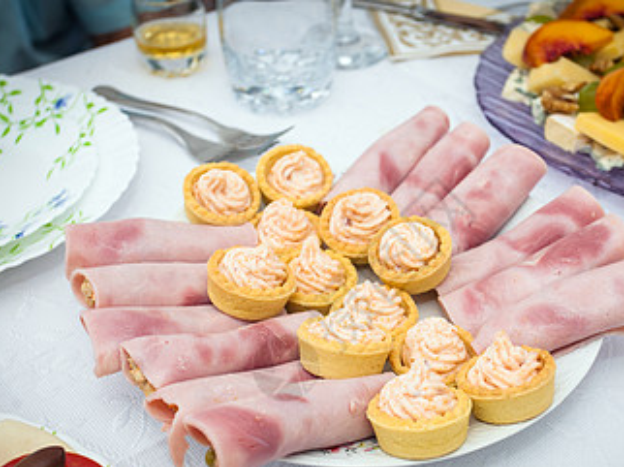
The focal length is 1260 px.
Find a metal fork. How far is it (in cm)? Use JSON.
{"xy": [161, 107], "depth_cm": 84.6}
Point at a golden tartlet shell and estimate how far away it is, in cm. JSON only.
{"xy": [514, 396], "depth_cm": 57.7}
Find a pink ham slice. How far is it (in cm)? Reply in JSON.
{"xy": [283, 423], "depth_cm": 57.0}
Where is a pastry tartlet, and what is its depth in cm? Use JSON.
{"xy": [508, 382], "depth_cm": 58.4}
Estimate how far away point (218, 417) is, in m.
0.566
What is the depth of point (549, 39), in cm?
83.8
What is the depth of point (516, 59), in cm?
85.9
